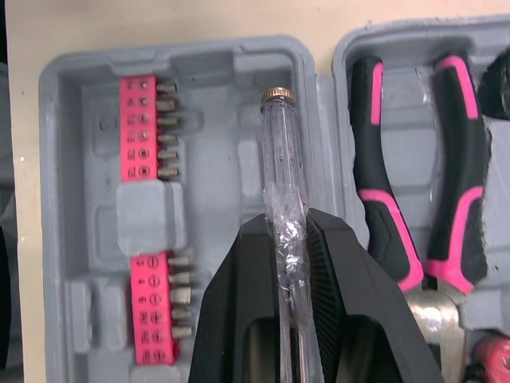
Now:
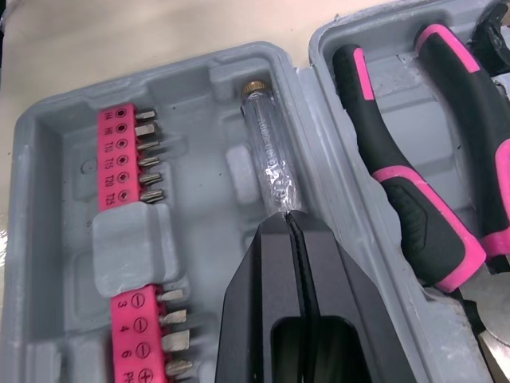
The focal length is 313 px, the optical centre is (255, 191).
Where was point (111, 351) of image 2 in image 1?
[130, 294]
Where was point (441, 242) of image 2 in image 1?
[394, 261]
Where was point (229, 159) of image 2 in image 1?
[239, 151]
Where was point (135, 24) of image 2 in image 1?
out of view
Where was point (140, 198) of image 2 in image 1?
[158, 174]
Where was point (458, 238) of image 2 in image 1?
[408, 260]
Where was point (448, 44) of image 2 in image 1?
[460, 82]
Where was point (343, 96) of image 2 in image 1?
[353, 111]
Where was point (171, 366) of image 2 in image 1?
[175, 312]
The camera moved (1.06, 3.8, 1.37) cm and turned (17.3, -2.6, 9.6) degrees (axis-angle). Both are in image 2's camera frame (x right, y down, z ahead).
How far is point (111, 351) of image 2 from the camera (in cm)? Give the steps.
Match in image 1: (130, 294)
Lens distortion: small
Without the rotation = (130, 294) rotated by (-17.3, 2.6, -9.6) degrees = (156, 434)
Parallax in y = 434 − 351 = 83 px
Pixels from centre = 434 − 191 = 243 px
Depth = (focal length × move down − pixels from centre × move ahead) ÷ parallax = (313 × 3.8 − 243 × 1.37) ÷ 83 = (1189.4 − 332.91) ÷ 83 = 856.49 ÷ 83 = 10.3 cm
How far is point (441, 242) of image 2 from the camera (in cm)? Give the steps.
Match in image 1: (394, 261)
Lens distortion: small
Without the rotation = (394, 261) rotated by (-17.3, 2.6, -9.6) degrees = (448, 343)
Parallax in y = 343 − 242 = 101 px
Pixels from centre = 343 − 191 = 152 px
Depth = (focal length × move down − pixels from centre × move ahead) ÷ parallax = (313 × 3.8 − 152 × 1.37) ÷ 101 = (1189.4 − 208.24) ÷ 101 = 981.16 ÷ 101 = 9.7 cm
